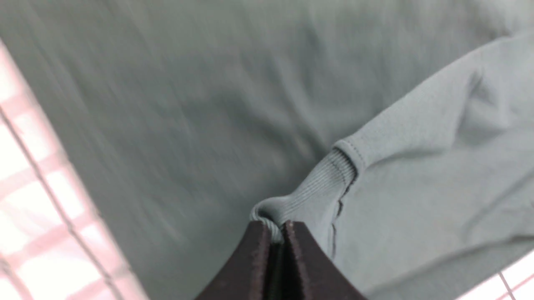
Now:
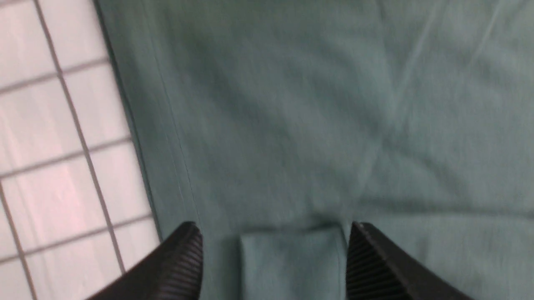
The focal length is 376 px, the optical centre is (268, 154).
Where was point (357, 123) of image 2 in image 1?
out of view
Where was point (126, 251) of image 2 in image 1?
out of view
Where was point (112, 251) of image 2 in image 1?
out of view
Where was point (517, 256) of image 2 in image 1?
out of view
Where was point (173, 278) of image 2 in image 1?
on the gripper
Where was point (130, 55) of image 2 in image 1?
out of view
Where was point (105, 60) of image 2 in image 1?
out of view
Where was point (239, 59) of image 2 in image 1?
out of view
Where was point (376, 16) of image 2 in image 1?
out of view
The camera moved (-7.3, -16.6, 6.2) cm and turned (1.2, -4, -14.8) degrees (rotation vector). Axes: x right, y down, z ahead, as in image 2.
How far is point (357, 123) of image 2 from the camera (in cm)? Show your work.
In image 1: out of view, so can't triangulate
Estimated depth ≈ 20.6 cm
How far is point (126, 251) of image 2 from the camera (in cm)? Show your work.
In image 1: out of view, so can't triangulate
Estimated depth ≈ 20.2 cm
